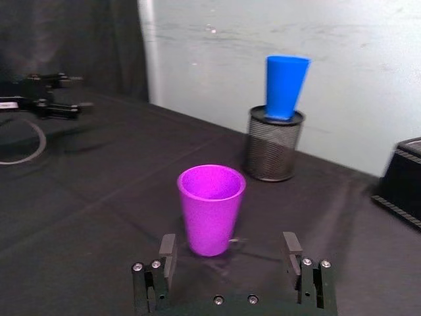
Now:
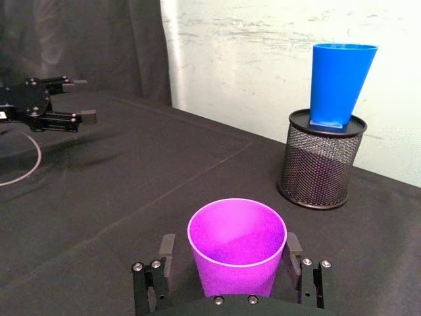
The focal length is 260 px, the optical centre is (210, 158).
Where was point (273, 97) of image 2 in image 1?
[242, 96]
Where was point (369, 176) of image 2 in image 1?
[312, 159]
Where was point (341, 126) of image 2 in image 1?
[287, 118]
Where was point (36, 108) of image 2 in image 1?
[43, 99]
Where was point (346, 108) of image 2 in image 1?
[290, 105]
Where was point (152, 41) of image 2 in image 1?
[132, 42]
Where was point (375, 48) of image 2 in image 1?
[309, 61]
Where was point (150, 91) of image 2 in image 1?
[129, 89]
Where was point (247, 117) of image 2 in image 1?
[219, 114]
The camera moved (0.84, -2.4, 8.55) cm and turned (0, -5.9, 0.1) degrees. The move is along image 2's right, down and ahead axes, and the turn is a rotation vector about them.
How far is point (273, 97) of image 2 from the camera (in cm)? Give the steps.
In image 1: (242, 96)
Lens distortion: small
Corrected for the turn = (242, 96) rotated by (0, 5.9, -0.1) degrees = (270, 95)
Shift in x = 270 − 273 = -3 px, too small to triangulate
Depth by eye ≈ 75.9 cm
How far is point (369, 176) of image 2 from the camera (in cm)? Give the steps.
In image 1: (312, 159)
Lens distortion: small
Corrected for the turn = (312, 159) rotated by (0, 5.9, -0.1) degrees = (344, 159)
Shift in x = 344 − 369 = -25 px
Pixels from centre = 344 − 210 = 134 px
Depth = (focal length × move right − pixels from centre × move ahead) / shift = (260 × 0.84 − 134 × 8.55) / (-25) = (218.4 − 1145.7) / (-25) = -927.3 / (-25) = 37.1 cm
